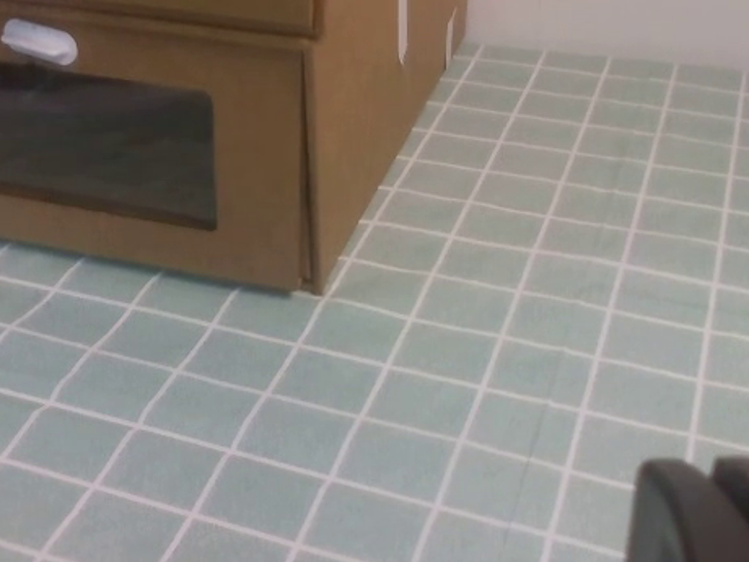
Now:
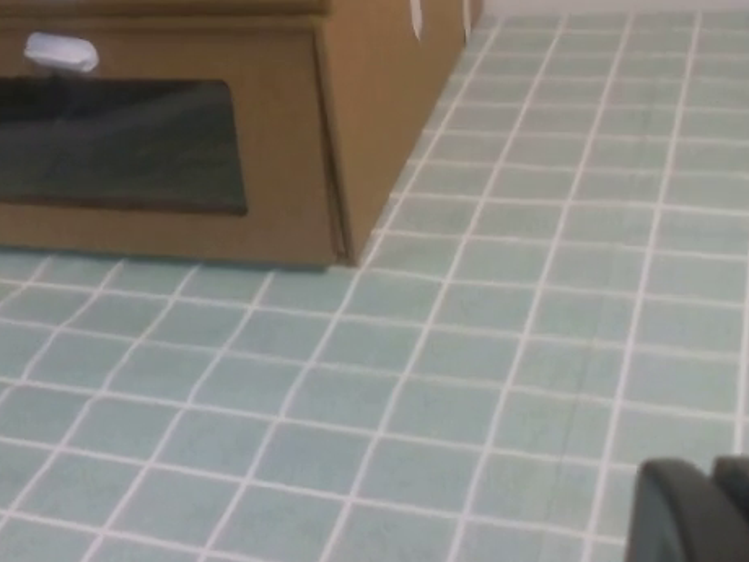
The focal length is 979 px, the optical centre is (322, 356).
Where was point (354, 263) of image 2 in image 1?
[318, 290]
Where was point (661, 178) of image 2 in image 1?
[627, 236]
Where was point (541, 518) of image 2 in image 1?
out of view
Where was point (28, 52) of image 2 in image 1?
[5, 38]
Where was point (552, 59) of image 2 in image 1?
[531, 95]
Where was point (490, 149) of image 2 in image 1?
[463, 183]
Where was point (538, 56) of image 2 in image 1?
[516, 89]
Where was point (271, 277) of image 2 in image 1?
[233, 296]
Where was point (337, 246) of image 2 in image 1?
[304, 272]
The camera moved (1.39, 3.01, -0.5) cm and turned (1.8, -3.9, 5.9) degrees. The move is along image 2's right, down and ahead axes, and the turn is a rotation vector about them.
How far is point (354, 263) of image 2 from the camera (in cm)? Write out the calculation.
Same point in image 1: (318, 290)
Lens distortion: small
Without the rotation = (318, 290) rotated by (-1.8, 3.9, -5.9) degrees = (379, 318)
Shift in y = 318 - 263 = 55 px
Pixels from centre = 318 - 356 = -38 px
Depth = (focal length * move down - pixels from centre * move ahead) / shift = (979 * 3.01 - (-38) * (-0.5)) / 55 = (2946.79 - 19) / 55 = 2927.79 / 55 = 53.2 cm
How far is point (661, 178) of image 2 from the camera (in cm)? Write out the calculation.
Same point in image 1: (627, 236)
Lens distortion: small
Without the rotation = (627, 236) rotated by (-1.8, 3.9, -5.9) degrees = (688, 230)
Shift in y = 230 - 178 = 52 px
Pixels from centre = 230 - 356 = -126 px
Depth = (focal length * move down - pixels from centre * move ahead) / shift = (979 * 3.01 - (-126) * (-0.5)) / 52 = (2946.79 - 63) / 52 = 2883.79 / 52 = 55.5 cm
